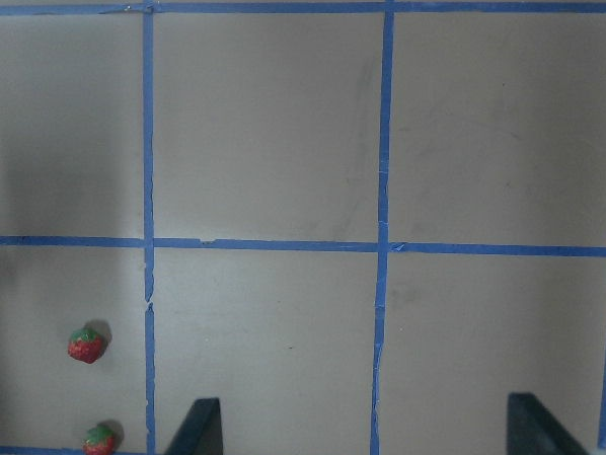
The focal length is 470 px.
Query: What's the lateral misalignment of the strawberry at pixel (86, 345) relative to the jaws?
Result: left: 0.258 m
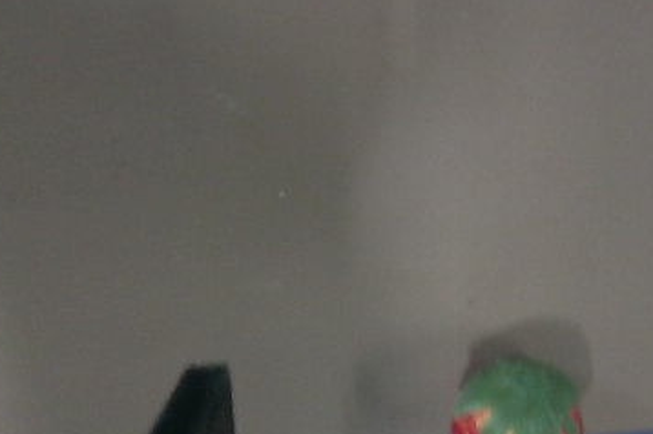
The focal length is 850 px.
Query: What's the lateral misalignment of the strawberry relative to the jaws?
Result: right: 0.008 m
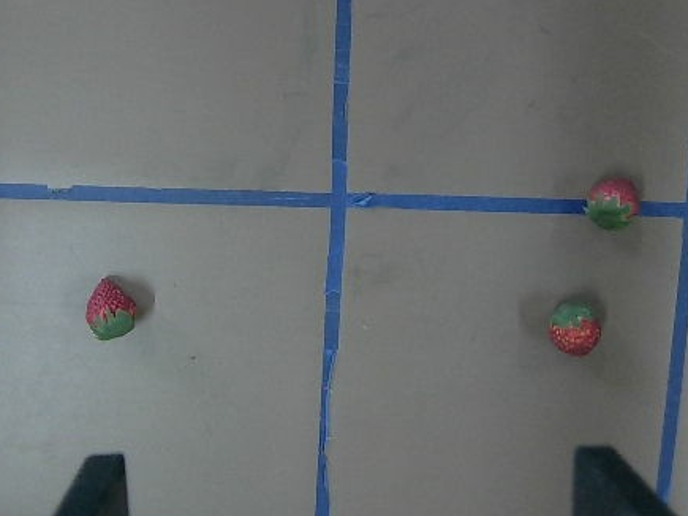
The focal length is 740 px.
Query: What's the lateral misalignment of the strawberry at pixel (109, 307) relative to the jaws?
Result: left: 0.127 m
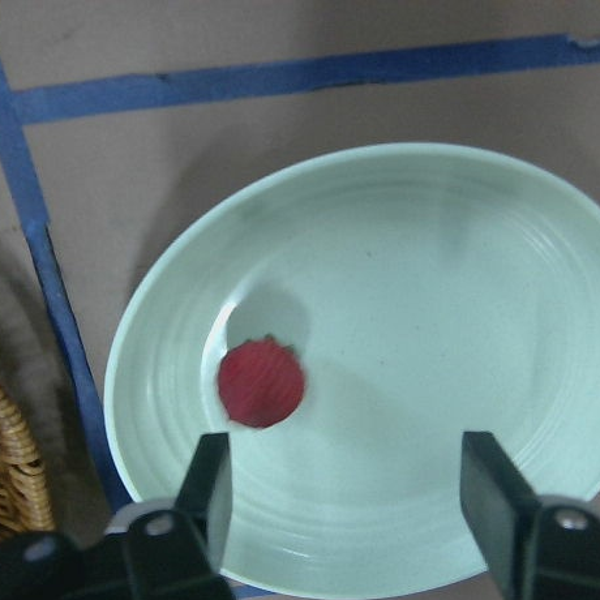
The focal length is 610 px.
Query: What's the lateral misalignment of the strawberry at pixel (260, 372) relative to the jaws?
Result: left: 0.029 m
